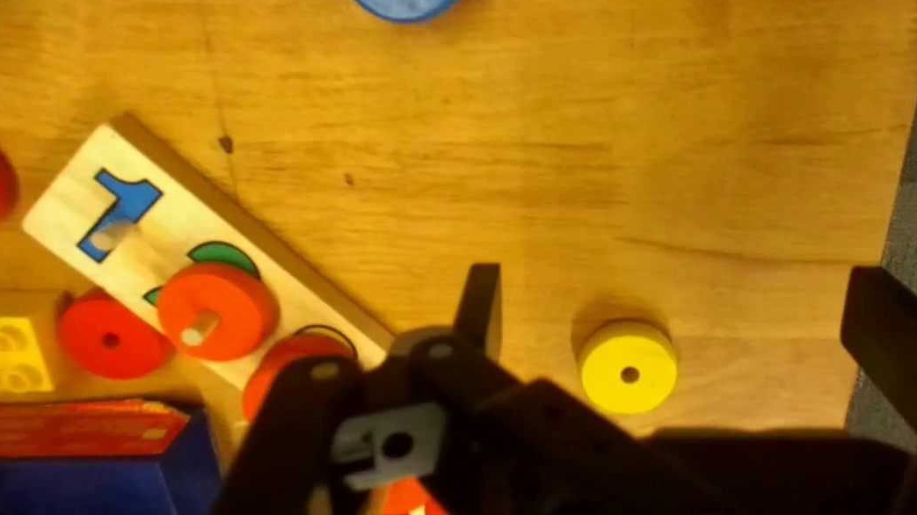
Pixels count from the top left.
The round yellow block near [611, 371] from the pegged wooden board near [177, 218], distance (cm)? 16.0 centimetres
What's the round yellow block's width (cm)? 3.7 centimetres
